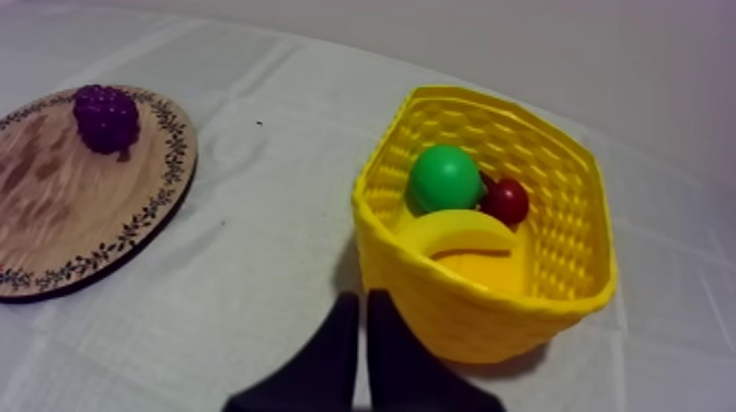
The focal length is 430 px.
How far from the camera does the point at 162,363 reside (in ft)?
0.794

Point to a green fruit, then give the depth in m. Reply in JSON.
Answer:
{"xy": [444, 178], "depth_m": 0.357}

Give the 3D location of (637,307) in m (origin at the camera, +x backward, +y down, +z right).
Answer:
(-0.366, 0.101, 0.261)

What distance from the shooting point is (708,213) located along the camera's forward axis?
53.7cm

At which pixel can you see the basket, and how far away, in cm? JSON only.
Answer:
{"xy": [483, 318], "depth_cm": 22.7}

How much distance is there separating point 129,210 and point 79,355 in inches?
5.22

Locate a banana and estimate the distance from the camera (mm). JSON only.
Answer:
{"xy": [471, 232], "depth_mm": 354}

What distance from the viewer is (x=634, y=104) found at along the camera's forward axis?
22.60 inches

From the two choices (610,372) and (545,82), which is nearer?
(610,372)

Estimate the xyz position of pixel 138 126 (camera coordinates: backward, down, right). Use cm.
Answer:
(-38.4, -8.4, -25.0)

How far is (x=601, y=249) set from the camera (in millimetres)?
273

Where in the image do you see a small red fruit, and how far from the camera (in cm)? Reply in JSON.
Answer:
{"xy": [505, 202], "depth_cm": 37.7}

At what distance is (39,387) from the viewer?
0.199 metres

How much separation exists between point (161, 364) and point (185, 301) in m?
0.052

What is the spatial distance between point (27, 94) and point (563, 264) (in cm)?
64.6

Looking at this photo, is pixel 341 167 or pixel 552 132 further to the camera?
pixel 341 167

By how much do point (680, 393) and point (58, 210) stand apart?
1.949ft

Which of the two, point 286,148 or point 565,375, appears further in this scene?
point 286,148

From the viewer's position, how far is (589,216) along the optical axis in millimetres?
318

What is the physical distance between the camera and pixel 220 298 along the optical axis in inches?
11.35

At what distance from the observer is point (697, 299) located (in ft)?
1.284
